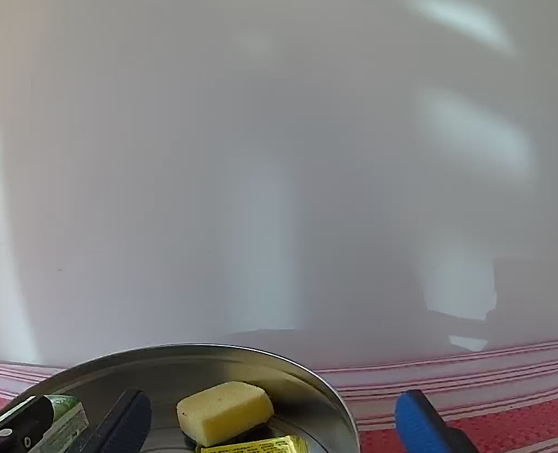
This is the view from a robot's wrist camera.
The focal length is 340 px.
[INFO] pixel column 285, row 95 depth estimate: 33.5 centimetres
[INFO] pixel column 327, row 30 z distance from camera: 32.3 centimetres
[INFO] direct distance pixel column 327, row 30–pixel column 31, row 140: 38.2 centimetres
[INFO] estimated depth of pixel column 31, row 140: 35.5 centimetres
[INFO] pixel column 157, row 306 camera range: 36.6 centimetres
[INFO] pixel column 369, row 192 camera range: 34.1 centimetres
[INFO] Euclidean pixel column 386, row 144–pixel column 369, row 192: 5.5 centimetres
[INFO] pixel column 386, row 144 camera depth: 33.5 centimetres
